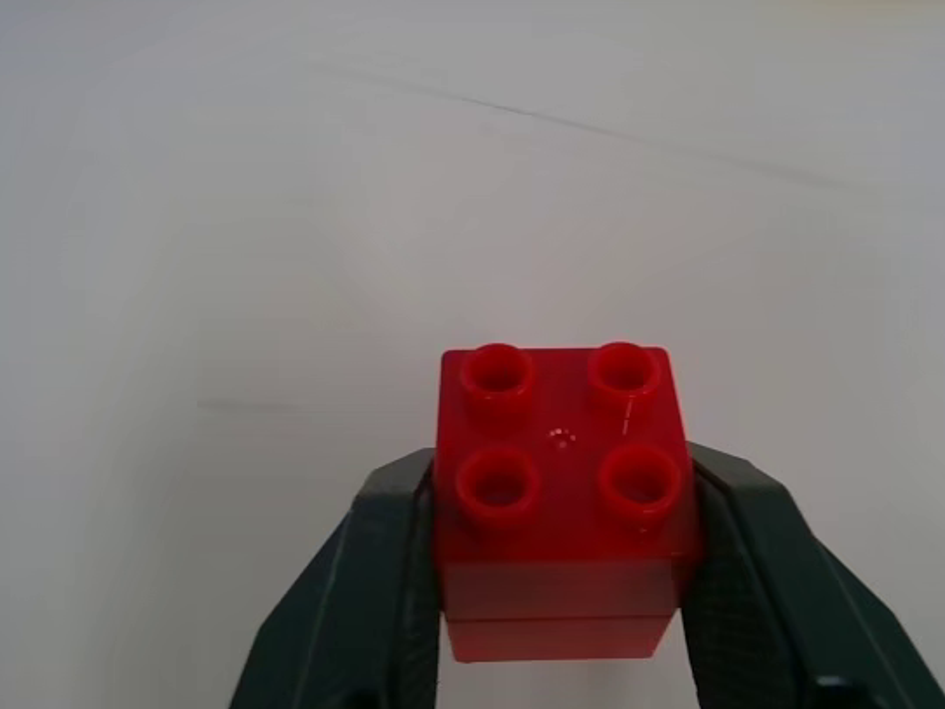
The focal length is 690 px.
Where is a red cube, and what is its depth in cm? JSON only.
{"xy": [562, 500], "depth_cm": 7.8}
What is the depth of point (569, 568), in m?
0.076
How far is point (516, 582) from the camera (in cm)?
7.9
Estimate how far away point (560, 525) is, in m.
0.077
